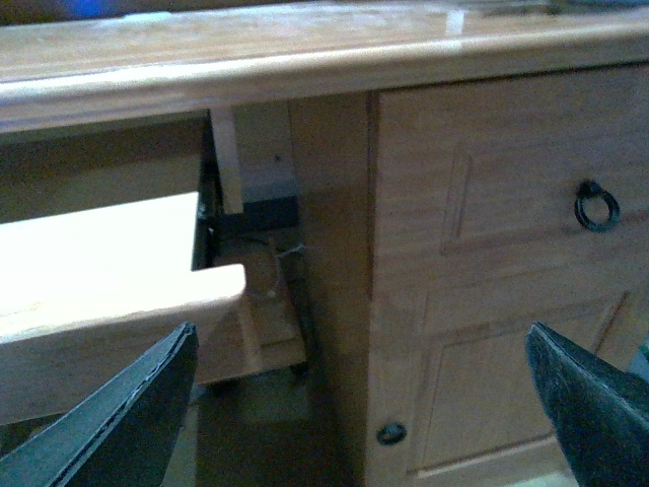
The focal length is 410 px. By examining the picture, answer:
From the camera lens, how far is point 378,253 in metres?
0.364

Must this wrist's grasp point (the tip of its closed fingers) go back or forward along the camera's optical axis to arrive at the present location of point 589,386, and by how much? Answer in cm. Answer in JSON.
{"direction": "back", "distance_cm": 2.0}

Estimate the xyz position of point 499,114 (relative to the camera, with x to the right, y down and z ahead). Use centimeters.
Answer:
(13.4, -10.3, 30.7)

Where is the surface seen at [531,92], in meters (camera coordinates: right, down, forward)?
(0.157, -0.118, 0.303)

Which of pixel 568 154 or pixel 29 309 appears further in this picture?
pixel 568 154

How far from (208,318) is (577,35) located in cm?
31.9

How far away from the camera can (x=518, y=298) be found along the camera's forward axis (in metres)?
0.446

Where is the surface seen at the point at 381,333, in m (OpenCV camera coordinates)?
(0.061, 0.091, 0.432)

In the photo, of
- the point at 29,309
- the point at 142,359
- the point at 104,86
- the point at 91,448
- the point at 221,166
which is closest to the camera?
the point at 91,448

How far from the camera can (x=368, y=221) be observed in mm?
361

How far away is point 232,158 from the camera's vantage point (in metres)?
0.287

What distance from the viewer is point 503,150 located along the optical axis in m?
0.328

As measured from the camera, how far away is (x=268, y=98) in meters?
0.255

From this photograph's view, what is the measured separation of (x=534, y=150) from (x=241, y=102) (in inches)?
9.51

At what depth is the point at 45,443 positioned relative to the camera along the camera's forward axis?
2.47 inches

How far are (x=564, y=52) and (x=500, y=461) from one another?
61.9cm

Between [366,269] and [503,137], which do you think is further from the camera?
[366,269]

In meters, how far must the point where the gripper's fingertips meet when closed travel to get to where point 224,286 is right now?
0.070

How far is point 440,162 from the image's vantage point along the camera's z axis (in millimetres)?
321

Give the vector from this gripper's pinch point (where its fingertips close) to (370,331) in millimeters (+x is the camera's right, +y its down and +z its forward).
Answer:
(41, 65, 327)

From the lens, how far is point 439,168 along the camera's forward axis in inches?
12.76

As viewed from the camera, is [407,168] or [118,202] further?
[407,168]

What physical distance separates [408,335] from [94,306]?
13.90 inches

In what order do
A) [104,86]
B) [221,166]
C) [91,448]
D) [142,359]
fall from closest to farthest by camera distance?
[91,448], [142,359], [104,86], [221,166]

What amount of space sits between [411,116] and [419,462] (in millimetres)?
538

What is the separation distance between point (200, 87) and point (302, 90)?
0.063 m

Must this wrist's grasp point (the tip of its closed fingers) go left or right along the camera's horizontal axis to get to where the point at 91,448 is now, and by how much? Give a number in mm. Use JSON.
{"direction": "left", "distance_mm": 44}
